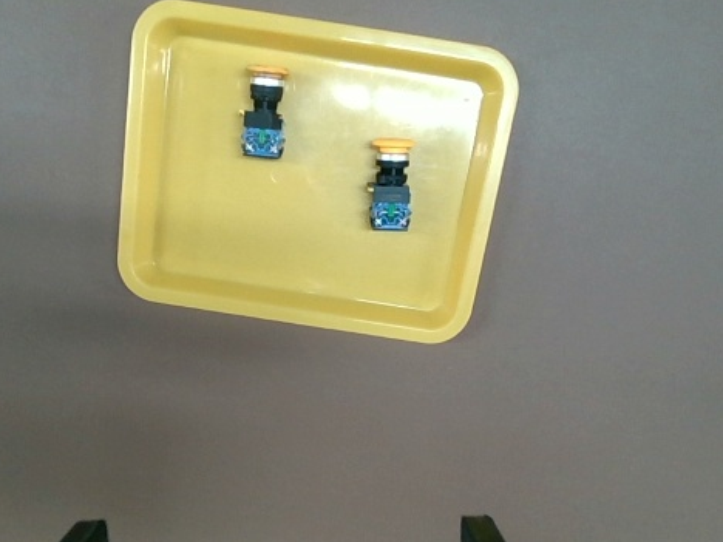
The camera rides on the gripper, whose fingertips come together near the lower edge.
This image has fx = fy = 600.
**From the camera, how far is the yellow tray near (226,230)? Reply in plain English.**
Somewhere near 571 mm.

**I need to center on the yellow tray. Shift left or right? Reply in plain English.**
left

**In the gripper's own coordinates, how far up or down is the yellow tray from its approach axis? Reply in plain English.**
87 mm up in the wrist view.

